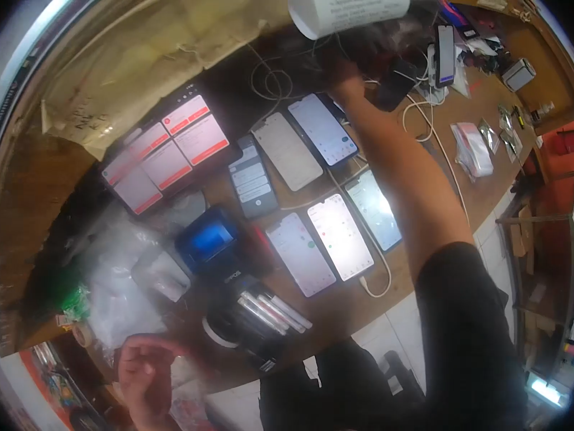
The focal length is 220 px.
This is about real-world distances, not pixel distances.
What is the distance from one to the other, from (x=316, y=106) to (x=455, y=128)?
0.378 meters

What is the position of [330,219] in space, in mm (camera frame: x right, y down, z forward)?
(82, 8, 411)

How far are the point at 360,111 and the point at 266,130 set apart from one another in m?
0.202

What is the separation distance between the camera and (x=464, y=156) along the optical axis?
0.410m

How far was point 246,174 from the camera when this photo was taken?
0.418 metres

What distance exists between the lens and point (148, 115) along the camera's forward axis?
0.272 metres

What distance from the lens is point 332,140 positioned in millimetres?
413

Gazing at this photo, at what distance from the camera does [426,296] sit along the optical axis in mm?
175

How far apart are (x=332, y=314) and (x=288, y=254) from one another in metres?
0.158

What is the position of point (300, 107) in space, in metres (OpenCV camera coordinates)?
(0.028, -0.225, 0.420)

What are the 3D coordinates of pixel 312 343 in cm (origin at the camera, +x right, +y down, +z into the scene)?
(5.5, 27.1, 40.8)

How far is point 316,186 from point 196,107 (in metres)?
0.259

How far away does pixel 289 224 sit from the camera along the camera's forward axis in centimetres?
41.4

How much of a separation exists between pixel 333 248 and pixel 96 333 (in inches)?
31.65

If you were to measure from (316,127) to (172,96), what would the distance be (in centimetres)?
27.8

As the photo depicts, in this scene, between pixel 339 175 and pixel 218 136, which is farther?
pixel 339 175

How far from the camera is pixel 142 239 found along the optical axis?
33.8cm

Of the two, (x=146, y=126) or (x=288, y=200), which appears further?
(x=288, y=200)

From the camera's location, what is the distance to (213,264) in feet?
1.369

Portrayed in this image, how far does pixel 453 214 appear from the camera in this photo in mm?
176
